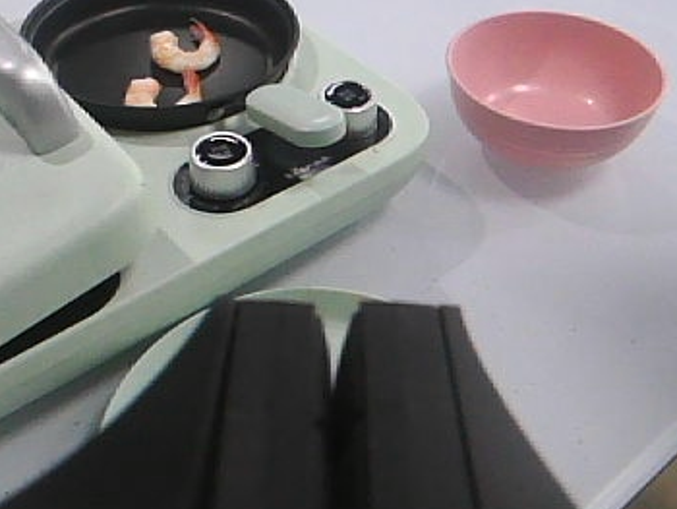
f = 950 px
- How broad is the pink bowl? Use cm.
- The width of the pink bowl is 14.0 centimeters.
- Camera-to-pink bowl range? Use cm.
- The z-distance from the camera to the pink bowl is 63.9 centimeters.
